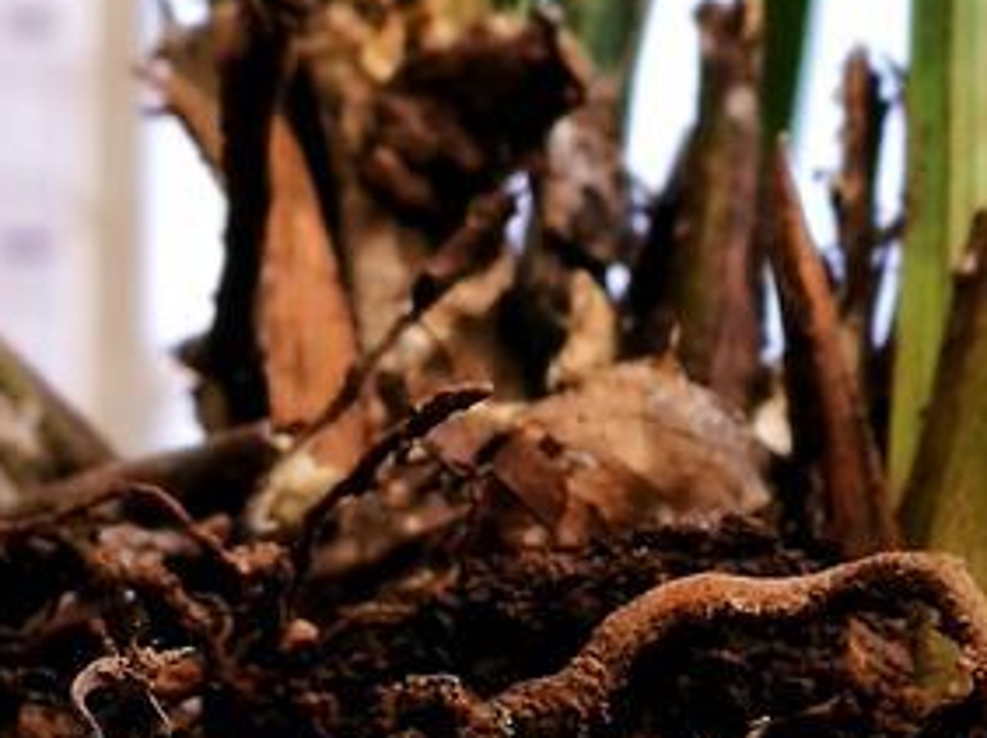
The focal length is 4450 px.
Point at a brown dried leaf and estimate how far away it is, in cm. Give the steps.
Location: (306, 313)
Edge pixels: (278, 117), (330, 466)
Span in the image = √((330 − 278)² + (466 − 117)²) = 353 px
Physical span ≈ 2.2 cm
Depth = focal length × physical span / span in the image = 4450 × 2.2 / 353 = 27.7 cm
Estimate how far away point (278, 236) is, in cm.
27.8
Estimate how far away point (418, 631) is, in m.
0.245
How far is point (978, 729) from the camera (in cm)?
23.0
